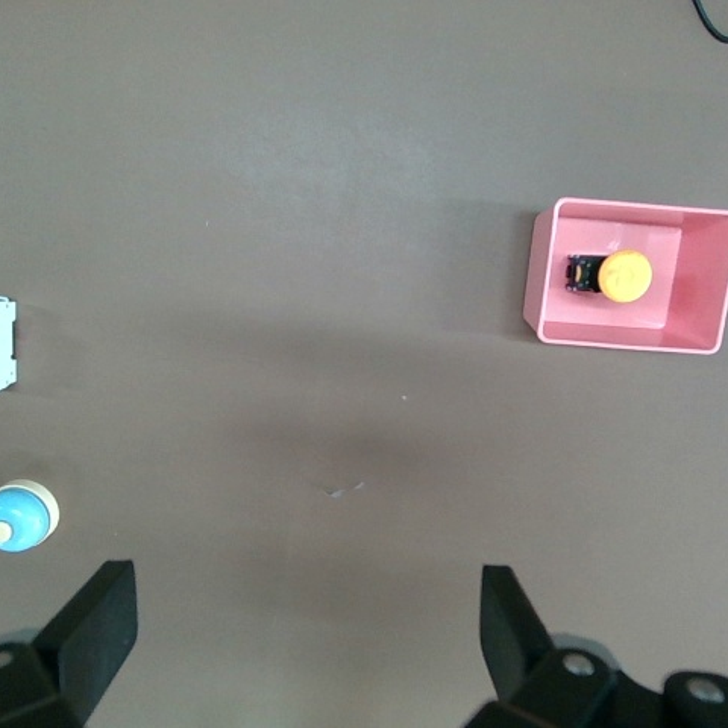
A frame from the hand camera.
[request] How wide must the gripper open to fit around the yellow button?
A) 6cm B) 4cm C) 9cm
[reply] B)
[request] Kindly provide the distance between the yellow button at (x=624, y=272) and the pink bin at (x=690, y=243).
A) 4cm B) 6cm C) 8cm D) 11cm
[reply] D)
[request] From where this photo was taken, how far away is the yellow button?
A) 43cm B) 148cm C) 80cm
[reply] A)
[request] What's the distance from my viewpoint to the pink bin?
A) 49cm B) 103cm C) 23cm
[reply] A)
